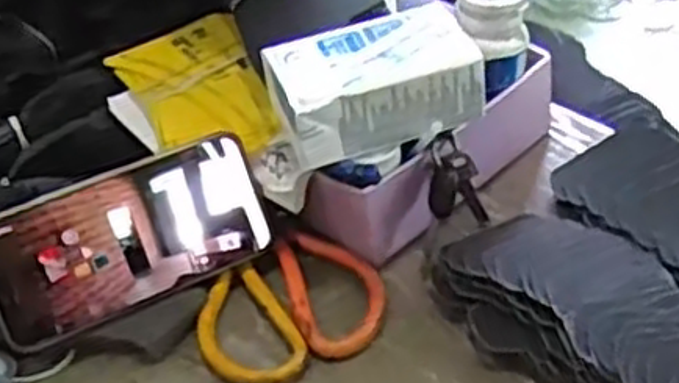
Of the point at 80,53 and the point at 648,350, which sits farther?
the point at 80,53

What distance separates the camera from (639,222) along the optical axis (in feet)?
1.766

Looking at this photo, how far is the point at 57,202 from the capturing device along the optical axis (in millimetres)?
535

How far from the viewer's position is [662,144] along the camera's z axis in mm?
571

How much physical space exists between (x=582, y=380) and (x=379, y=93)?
0.177 metres

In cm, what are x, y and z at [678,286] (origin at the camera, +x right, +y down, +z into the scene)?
(17.1, 4.8, 49.1)

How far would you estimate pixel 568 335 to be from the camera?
1.529ft

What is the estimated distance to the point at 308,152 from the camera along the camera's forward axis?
51.8cm

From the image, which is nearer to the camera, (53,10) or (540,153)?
(540,153)

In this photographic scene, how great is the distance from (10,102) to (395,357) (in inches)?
11.86

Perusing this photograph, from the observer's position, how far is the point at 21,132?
0.618 metres

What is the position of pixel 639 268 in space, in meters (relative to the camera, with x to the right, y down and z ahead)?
(0.154, 0.039, 0.502)

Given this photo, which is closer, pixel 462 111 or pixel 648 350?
pixel 648 350

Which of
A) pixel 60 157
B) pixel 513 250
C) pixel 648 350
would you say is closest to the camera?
pixel 648 350

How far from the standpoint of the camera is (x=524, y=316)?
1.639 ft

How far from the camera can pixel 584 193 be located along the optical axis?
56.6cm

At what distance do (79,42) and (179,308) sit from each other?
0.789 ft

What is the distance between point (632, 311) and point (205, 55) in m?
0.317

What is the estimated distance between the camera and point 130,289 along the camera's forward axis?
554 mm

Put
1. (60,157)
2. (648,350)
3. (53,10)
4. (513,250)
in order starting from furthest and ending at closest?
(53,10)
(60,157)
(513,250)
(648,350)

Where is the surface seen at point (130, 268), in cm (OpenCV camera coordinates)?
(-11.6, 4.3, 55.2)

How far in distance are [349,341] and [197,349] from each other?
8.4 centimetres

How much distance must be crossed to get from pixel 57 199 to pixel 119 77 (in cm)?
12.9
